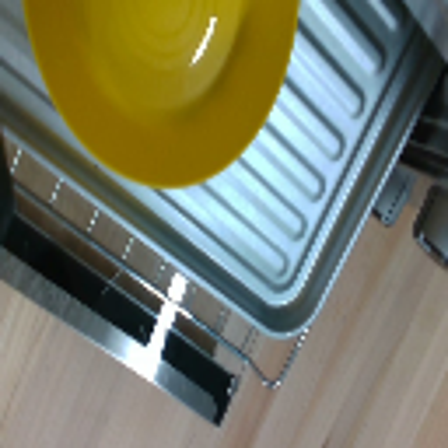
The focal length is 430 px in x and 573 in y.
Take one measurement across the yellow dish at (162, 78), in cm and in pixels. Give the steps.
Actual size ≈ 10.2 cm
Edge pixels: (50, 94), (278, 94)
Size in the image = 278 - 50 = 228 px
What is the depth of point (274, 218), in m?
0.266
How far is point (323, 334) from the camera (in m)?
0.399
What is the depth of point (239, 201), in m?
0.258
